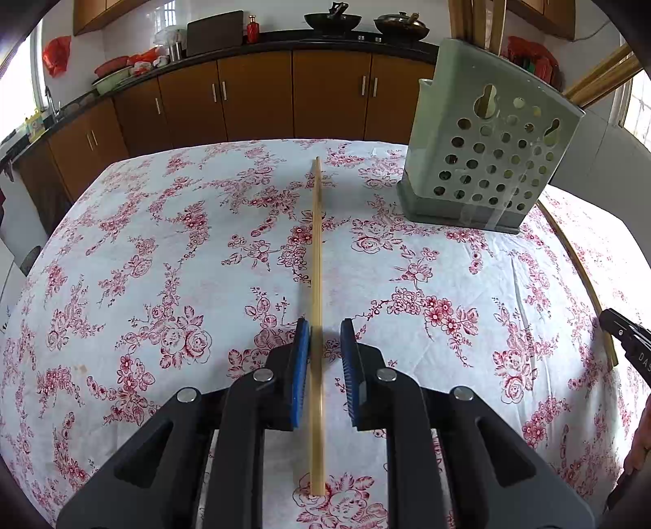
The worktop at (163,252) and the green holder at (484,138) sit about 242mm from each other.
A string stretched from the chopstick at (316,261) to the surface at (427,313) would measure 76mm.
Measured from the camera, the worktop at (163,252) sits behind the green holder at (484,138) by 33mm.
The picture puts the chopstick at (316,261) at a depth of 160mm.
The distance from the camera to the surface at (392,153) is 261mm.
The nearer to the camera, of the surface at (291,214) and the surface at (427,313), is the surface at (427,313).
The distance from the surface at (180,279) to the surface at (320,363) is 105mm.
